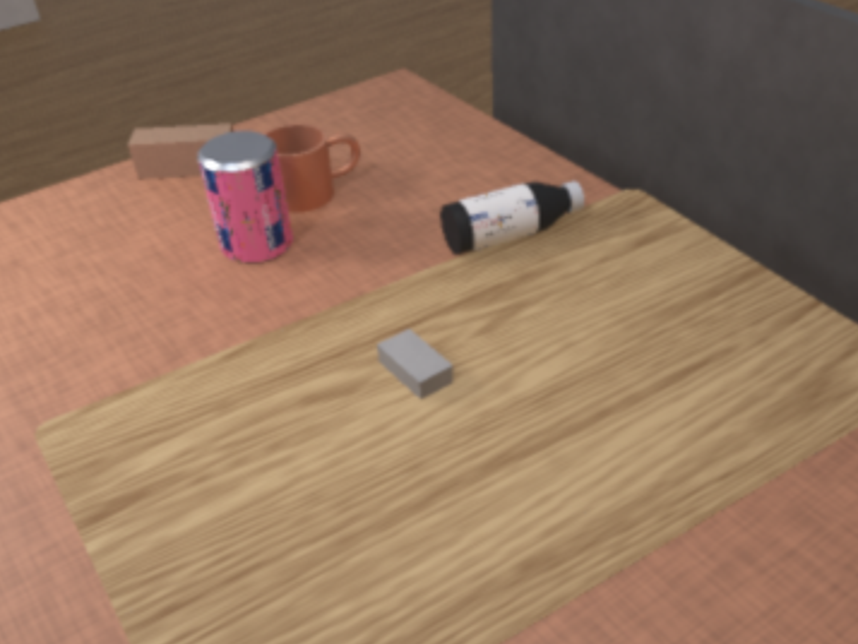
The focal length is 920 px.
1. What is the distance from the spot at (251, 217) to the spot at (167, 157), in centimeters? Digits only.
22.4
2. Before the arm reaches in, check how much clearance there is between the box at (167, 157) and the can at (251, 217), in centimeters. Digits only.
11.9
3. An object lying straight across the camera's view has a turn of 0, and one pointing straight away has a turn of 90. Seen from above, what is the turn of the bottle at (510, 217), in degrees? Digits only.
23
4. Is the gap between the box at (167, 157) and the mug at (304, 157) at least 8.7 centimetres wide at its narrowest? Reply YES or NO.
NO
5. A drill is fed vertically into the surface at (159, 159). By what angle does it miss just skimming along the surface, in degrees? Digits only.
0
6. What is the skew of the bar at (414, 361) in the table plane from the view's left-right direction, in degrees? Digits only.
54
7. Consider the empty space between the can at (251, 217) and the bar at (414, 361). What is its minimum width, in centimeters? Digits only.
19.8
